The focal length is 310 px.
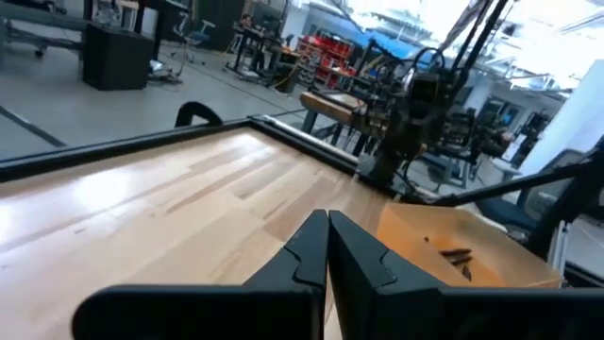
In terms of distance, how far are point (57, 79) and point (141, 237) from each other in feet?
10.392

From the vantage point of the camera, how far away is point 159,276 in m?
0.292

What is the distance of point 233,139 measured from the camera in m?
0.678

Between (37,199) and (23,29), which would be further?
(23,29)

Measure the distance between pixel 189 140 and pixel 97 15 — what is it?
3.540m

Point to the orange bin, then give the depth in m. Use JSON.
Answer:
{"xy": [491, 269], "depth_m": 0.548}

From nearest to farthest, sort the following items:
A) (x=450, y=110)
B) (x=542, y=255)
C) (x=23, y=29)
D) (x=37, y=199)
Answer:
(x=37, y=199)
(x=450, y=110)
(x=542, y=255)
(x=23, y=29)

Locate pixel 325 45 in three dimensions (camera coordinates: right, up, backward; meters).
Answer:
(0.311, 1.906, -4.569)

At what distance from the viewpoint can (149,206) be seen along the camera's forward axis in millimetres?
372

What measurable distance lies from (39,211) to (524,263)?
0.689 m

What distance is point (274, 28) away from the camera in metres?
4.689

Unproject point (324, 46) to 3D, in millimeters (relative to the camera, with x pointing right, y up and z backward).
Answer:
(296, 1888, -4559)

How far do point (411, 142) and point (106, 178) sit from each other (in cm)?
54.9

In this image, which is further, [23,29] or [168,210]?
[23,29]

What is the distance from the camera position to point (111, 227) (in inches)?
12.65

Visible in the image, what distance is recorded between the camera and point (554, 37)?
384.1 cm

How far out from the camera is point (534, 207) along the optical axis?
2136mm

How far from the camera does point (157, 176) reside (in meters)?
0.436
